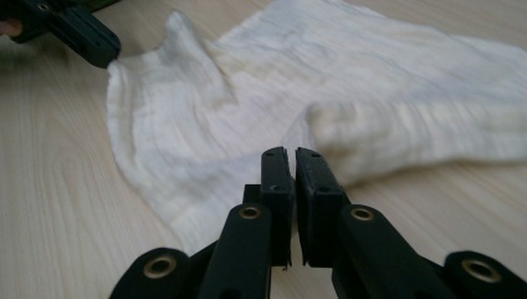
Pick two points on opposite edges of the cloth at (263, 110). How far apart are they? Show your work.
True size ≈ 30.4 cm
Opposite edges: (115, 152), (501, 43)
Apparent size = sqrt((501 - 115)^2 + (152 - 43)^2) = 401 px
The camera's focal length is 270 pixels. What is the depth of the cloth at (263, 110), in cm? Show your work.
Distance from the camera = focal length * true size / apparent size = 270 * 30.4 / 401 = 20.5 cm
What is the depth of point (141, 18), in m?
0.291
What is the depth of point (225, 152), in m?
0.182
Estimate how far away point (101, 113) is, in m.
0.217
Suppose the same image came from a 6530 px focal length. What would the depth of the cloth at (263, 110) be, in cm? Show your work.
Distance from the camera = focal length * true size / apparent size = 6530 * 30.4 / 401 = 495.0 cm
